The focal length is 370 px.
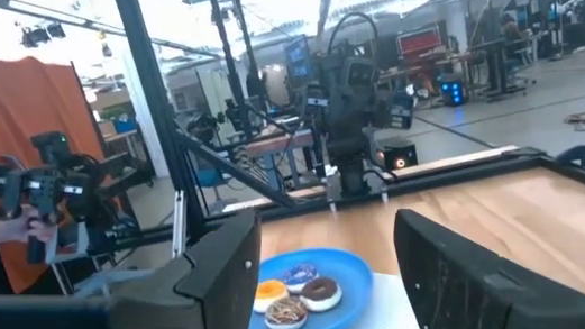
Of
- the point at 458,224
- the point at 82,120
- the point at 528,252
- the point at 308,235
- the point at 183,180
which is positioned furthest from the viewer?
the point at 82,120

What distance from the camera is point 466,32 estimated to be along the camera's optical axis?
4.231 m

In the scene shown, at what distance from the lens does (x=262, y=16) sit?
12.271ft

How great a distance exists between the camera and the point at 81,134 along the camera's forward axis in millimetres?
3011

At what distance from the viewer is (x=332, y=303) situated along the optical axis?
0.429 meters

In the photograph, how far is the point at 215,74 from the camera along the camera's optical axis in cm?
397.4

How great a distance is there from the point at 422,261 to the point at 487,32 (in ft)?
16.333

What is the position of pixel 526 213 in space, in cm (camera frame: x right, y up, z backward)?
(36.1, -7.6, -55.7)

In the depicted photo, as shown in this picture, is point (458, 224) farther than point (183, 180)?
No

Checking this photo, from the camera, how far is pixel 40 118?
8.722 feet

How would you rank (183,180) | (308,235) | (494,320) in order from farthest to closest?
(183,180)
(308,235)
(494,320)

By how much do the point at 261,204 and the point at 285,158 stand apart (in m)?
1.847

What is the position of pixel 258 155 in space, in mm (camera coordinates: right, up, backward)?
(-218, 57, -2343)

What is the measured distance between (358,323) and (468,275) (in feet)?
1.197

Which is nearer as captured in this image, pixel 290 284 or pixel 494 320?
pixel 494 320

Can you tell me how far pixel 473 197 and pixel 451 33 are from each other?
13.641ft

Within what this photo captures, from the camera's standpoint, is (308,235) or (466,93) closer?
(308,235)

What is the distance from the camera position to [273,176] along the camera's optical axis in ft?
7.806

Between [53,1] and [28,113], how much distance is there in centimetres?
170.5

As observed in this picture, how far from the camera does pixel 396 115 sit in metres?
0.649

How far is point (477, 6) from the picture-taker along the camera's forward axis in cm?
418.1

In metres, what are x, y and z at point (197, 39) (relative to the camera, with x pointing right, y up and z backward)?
(-1.026, 1.336, -3.917)

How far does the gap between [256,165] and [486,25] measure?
138.07 inches
